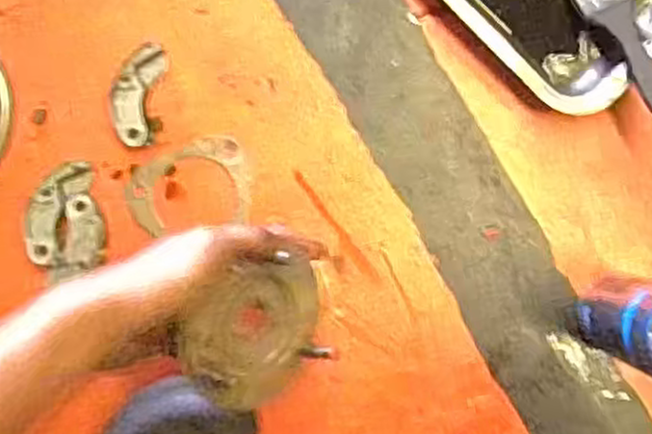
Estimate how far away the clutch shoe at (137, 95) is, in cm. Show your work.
Opposite edges: (145, 45), (128, 149)
True size across the line of sight: about 8.6 cm
Size in pixels = sqrt((145 - 128)^2 + (149 - 45)^2) = 105 px
Focal length: about 760 px
Distance from the camera = focal length * true size / size in pixels = 760 * 8.6 / 105 = 62.2 cm
